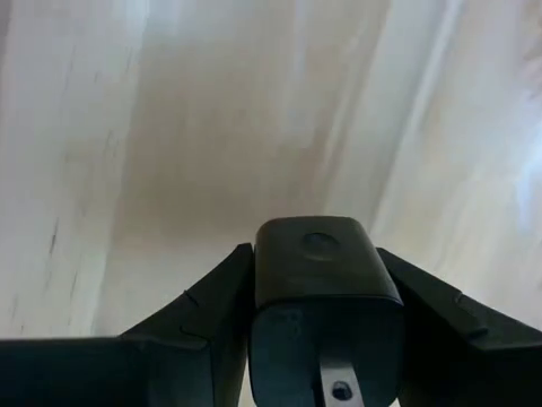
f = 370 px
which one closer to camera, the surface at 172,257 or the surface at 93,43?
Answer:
the surface at 93,43
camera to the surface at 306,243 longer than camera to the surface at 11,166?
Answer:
no
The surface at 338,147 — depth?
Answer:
~4.9 inches
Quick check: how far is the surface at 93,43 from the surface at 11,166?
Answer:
~1.8 inches
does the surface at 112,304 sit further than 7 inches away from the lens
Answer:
no
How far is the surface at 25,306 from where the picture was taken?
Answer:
~5.0 inches
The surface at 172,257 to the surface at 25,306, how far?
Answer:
~2.1 inches
